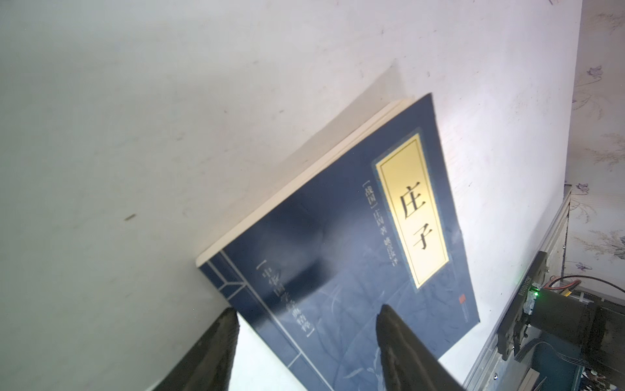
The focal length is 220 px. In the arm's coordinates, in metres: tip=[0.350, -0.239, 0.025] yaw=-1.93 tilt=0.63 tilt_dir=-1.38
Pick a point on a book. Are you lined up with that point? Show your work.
Book: pixel (350, 243)
Spot straight below the gripper: (298, 304)
Gap right in the picture ~ 0.026 m
Gap up in the picture ~ 0.025 m
Picture right, in the arm's axes = (cos(yaw), sin(yaw)) = (cos(-1.93), sin(-1.93)) = (-0.352, -0.936)
Picture up, in the arm's axes = (-sin(yaw), cos(yaw)) = (0.936, -0.352)
Move = gap right * picture right + gap up * picture up = 0.026 * (-0.352, -0.936) + 0.025 * (0.936, -0.352) = (0.014, -0.033) m
Goal = tip + move = (0.350, -0.239) + (0.014, -0.033) = (0.364, -0.272) m
Length of the move = sqrt(0.014**2 + (-0.033)**2) = 0.036 m
Lined up (within 0.02 m)? 0.036 >= 0.02, so no
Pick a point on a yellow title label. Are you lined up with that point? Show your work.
Yellow title label: pixel (402, 168)
Spot straight below the gripper: (298, 304)
Gap right in the picture ~ 0.056 m
Gap up in the picture ~ 0.058 m
Picture right, in the arm's axes = (cos(yaw), sin(yaw)) = (cos(-1.93), sin(-1.93)) = (-0.352, -0.936)
Picture up, in the arm's axes = (-sin(yaw), cos(yaw)) = (0.936, -0.352)
Move = gap right * picture right + gap up * picture up = 0.056 * (-0.352, -0.936) + 0.058 * (0.936, -0.352) = (0.035, -0.073) m
Goal = tip + move = (0.350, -0.239) + (0.035, -0.073) = (0.385, -0.312) m
Length of the move = sqrt(0.035**2 + (-0.073)**2) = 0.081 m
Lined up (within 0.02 m)? 0.081 >= 0.02, so no
